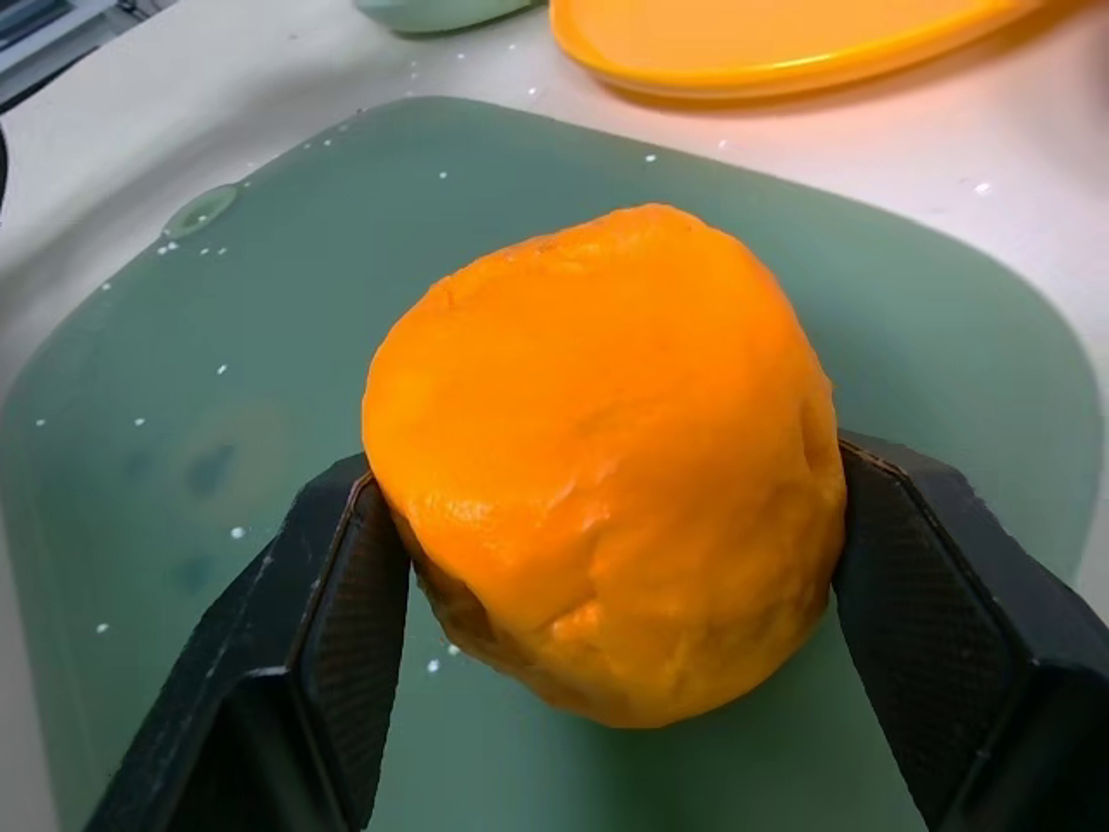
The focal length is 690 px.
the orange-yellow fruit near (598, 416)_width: 5.2 cm
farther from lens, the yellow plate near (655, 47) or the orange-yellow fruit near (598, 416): The yellow plate
